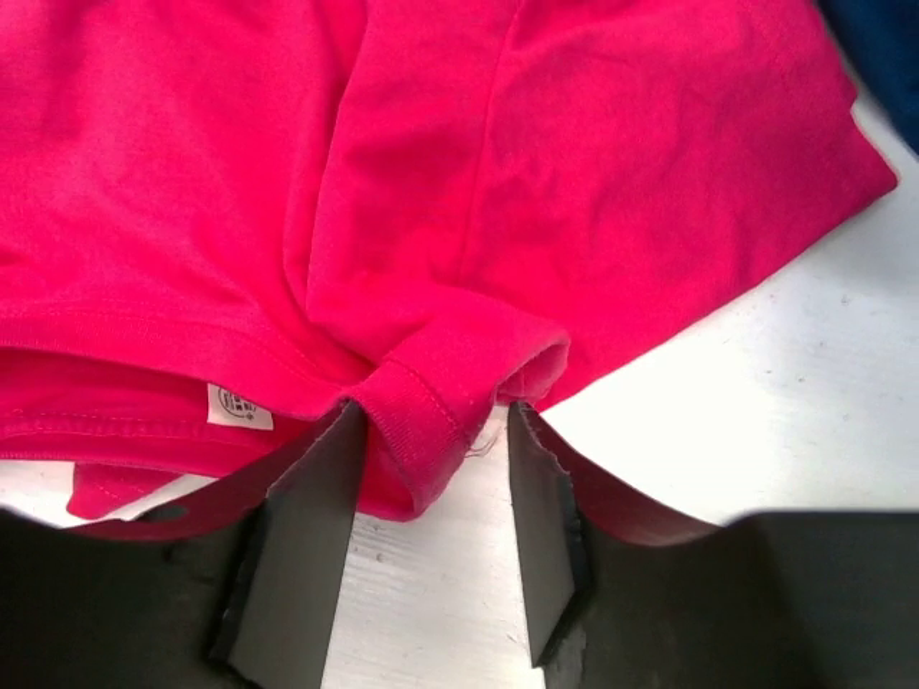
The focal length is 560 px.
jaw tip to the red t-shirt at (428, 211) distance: 88 mm.
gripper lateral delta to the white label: 79 mm to the left.
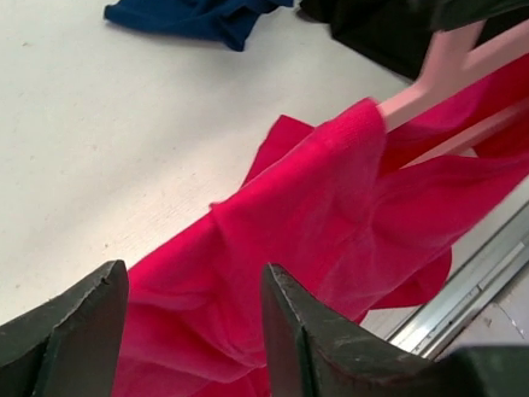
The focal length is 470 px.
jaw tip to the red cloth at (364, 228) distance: 116 mm.
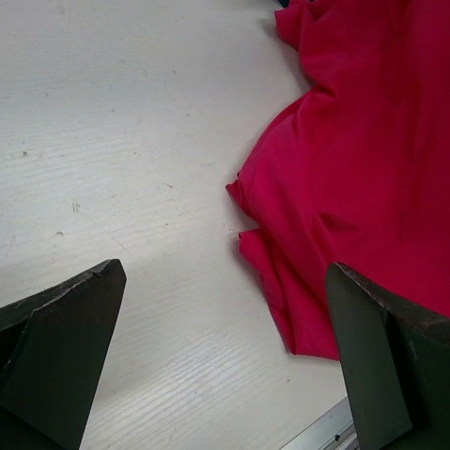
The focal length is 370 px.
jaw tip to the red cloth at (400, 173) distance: 244 mm.
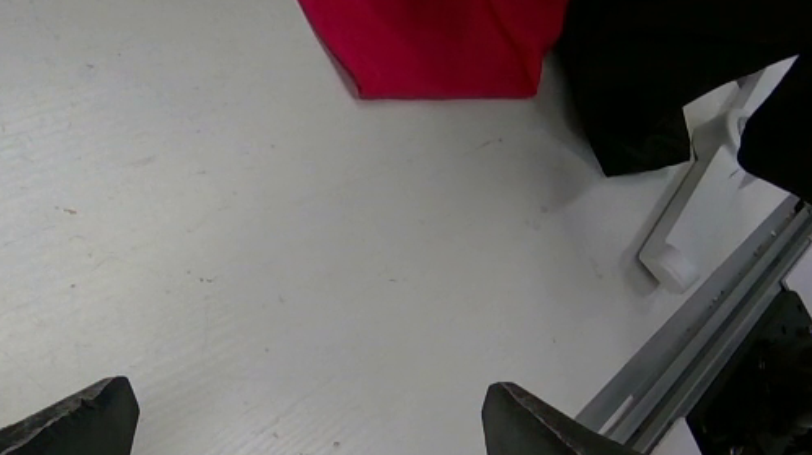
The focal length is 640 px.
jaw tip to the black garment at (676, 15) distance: 347 mm.
